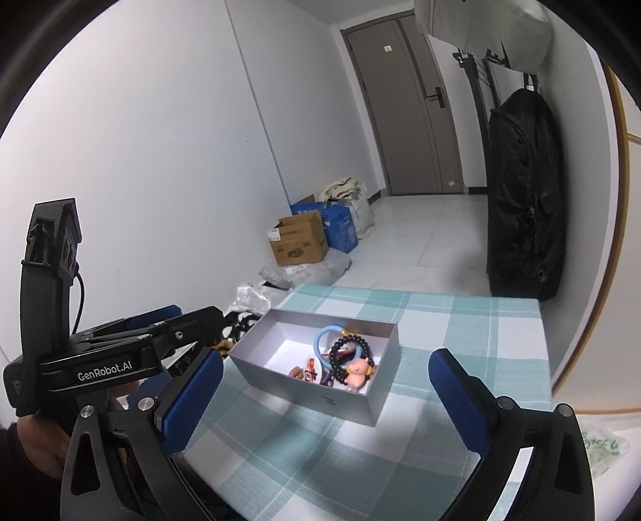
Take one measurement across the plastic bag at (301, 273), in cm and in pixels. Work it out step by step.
Actual size ≈ 46.2 cm
Edge pixels: (269, 281), (351, 261)
Size in the image = √((351 − 269)² + (281 − 261)²) = 84 px
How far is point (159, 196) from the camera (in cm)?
82.7
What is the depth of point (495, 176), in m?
0.38
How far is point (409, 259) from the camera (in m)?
1.32
